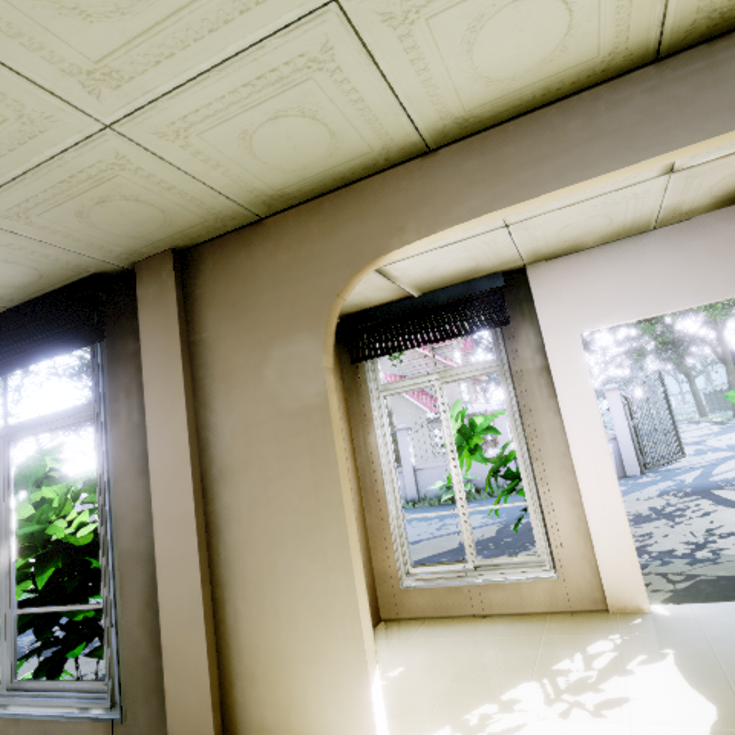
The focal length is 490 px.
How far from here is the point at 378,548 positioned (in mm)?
4487

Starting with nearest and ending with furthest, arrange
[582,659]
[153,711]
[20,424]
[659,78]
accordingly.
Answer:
1. [659,78]
2. [153,711]
3. [582,659]
4. [20,424]

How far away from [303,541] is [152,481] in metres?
0.98

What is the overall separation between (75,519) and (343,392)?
2508 millimetres

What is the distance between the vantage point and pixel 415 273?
12.7 feet

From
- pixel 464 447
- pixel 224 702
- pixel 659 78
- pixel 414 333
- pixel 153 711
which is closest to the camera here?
pixel 659 78

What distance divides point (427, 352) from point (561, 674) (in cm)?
3120

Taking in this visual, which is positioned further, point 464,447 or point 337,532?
point 464,447

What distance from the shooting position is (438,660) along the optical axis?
3.39m

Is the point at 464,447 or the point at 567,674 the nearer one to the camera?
the point at 567,674

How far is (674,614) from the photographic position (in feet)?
11.1

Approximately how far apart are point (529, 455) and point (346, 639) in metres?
2.26

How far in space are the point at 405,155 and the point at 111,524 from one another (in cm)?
264

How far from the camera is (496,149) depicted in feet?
7.17

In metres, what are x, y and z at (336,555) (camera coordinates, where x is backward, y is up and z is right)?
(-2.35, -0.88, -0.14)

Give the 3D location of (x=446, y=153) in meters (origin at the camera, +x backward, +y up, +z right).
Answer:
(-2.29, 1.03, 0.38)

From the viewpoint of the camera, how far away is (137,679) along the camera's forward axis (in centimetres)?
280

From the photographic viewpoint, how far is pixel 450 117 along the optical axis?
2.11 m

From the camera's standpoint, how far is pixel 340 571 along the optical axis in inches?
91.8

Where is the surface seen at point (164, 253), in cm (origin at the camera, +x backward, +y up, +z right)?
(-293, 68, -119)

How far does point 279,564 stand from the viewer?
97.5 inches

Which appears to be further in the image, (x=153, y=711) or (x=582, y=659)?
(x=582, y=659)

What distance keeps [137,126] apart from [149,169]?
0.28 m
